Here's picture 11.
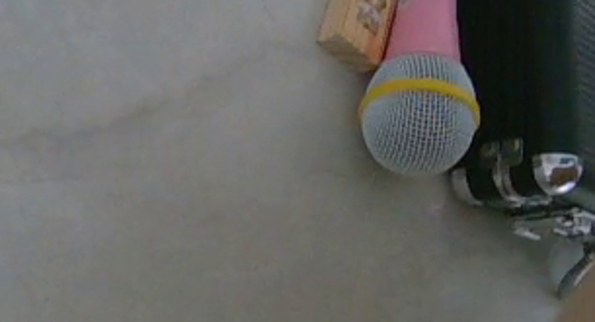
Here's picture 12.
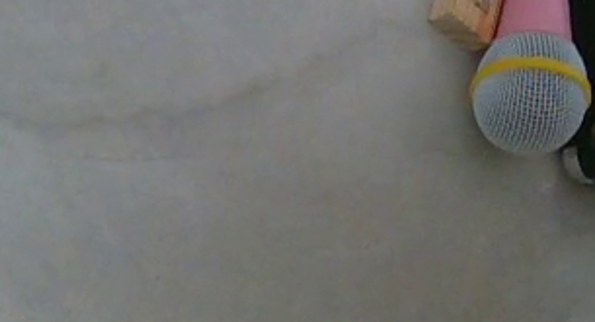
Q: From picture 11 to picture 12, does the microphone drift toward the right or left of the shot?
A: Right.
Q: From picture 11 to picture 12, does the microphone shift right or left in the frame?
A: Right.
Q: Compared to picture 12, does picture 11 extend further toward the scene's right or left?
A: Right.
